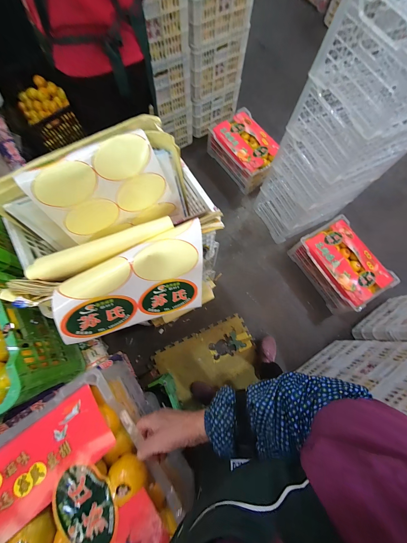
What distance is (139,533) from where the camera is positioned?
33.2 cm

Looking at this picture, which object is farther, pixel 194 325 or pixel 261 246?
pixel 261 246

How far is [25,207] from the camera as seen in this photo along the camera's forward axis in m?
0.51

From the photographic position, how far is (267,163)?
149.2cm

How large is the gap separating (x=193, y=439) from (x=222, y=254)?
1.20 metres

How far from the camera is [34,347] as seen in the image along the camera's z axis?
0.47 metres

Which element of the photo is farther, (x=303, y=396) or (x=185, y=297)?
(x=185, y=297)

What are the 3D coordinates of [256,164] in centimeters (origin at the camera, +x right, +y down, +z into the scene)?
(36.0, -73.1, 145.5)

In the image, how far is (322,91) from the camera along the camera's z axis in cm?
82.7

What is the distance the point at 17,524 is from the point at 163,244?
1.662ft

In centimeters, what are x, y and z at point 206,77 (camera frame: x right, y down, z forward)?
(1.9, -131.3, 144.4)

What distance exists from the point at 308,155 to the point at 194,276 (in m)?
0.94

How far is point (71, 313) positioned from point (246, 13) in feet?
6.36

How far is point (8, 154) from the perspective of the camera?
2.605 feet

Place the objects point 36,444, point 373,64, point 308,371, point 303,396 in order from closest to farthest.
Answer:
1. point 303,396
2. point 36,444
3. point 373,64
4. point 308,371

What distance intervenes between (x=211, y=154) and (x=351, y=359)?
169.9 centimetres

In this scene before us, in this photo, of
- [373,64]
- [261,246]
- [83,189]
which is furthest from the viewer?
[261,246]

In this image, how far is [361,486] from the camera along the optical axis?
14.4cm

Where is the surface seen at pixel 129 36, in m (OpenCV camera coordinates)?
(-0.273, -0.866, 0.785)

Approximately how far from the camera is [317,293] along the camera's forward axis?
1.43 metres

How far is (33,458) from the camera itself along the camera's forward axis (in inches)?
14.24

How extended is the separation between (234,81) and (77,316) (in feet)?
6.51

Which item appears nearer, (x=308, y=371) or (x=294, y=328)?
(x=308, y=371)
